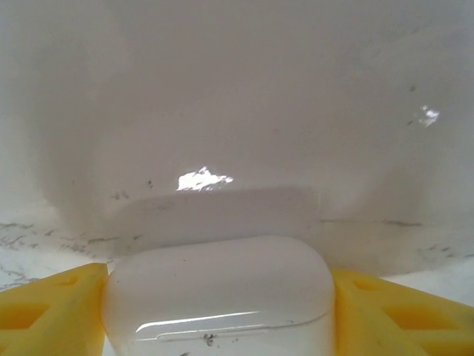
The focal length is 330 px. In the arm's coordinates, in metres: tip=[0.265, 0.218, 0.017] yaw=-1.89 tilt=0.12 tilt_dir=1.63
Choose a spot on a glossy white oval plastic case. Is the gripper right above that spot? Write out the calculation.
Glossy white oval plastic case: pixel (216, 296)
Where the gripper would land: (220, 278)
Error right in the image ~ 0.001 m
Error up in the image ~ 0.010 m (measured in the arm's xy plane; from this camera angle, the point appears below the landing spot)
Image right, in the arm's axes = (cos(yaw), sin(yaw)) = (cos(-1.89), sin(-1.89)) = (-0.314, -0.949)
Image up, in the arm's axes = (-sin(yaw), cos(yaw)) = (0.949, -0.314)
Move = error right * image right + error up * image up = 0.001 * (-0.314, -0.949) + 0.010 * (0.949, -0.314) = (0.009, -0.004) m
Goal = tip + move = (0.265, 0.218) + (0.009, -0.004) = (0.274, 0.214) m
Length of the move = sqrt(0.009**2 + (-0.004)**2) = 0.010 m
Lined up (within 0.02 m)? 0.010 < 0.02, so yes
